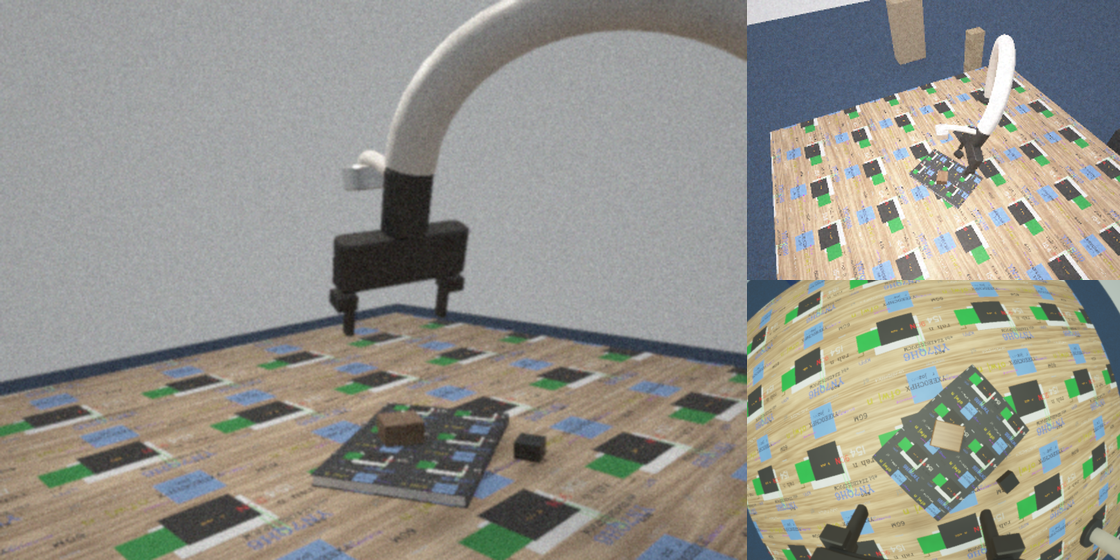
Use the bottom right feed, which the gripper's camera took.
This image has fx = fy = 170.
**Question:** Distance of the block at (947, 436) from the lens, in millimeters?
**Answer:** 232 mm

**Question:** Quick one: point (977, 411) or point (1000, 286), which is farther out from the camera?
**Answer:** Point (1000, 286)

**Question:** What's the distance from my viewpoint to the book at (947, 469), in millimeters?
**Answer:** 252 mm

**Question:** Which would the camera see as farther away: point (757, 463) or point (1110, 381)?
**Answer:** Point (1110, 381)

**Question:** Could you estimate how far point (1079, 386) is from the camera, in millimeters?
**Answer:** 290 mm

